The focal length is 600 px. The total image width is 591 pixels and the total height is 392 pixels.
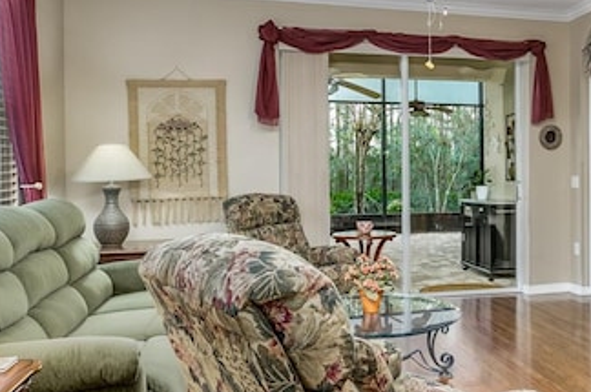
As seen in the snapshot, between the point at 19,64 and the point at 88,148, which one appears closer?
the point at 19,64

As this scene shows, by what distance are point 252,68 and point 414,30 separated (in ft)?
5.04

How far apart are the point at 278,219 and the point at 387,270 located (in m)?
1.72

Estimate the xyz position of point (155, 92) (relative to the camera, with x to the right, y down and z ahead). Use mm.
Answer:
(-1122, -871, 5163)

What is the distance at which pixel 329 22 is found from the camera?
5.29 meters

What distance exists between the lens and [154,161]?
5.19m

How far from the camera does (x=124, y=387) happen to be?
2.22 meters

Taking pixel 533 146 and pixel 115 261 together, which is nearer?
pixel 115 261

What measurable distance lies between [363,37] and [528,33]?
169cm

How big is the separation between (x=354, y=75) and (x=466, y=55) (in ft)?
3.63

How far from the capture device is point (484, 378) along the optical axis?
3459 millimetres

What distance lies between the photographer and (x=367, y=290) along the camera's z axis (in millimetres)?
3049

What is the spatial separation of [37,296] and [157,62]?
8.95ft

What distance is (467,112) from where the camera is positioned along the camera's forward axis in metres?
6.17

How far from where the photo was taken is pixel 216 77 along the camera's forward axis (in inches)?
205

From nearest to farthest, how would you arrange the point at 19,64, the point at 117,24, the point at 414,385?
the point at 414,385 < the point at 19,64 < the point at 117,24

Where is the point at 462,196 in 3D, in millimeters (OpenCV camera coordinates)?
(1814, 0, 6325)

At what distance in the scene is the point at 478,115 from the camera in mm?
6204

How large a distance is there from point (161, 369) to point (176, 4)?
352cm

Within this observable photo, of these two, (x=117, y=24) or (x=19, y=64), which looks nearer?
(x=19, y=64)

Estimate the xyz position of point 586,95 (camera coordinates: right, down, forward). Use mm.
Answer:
(2798, -962, 5378)

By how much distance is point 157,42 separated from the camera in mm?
5143

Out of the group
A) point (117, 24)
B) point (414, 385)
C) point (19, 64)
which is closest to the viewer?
point (414, 385)
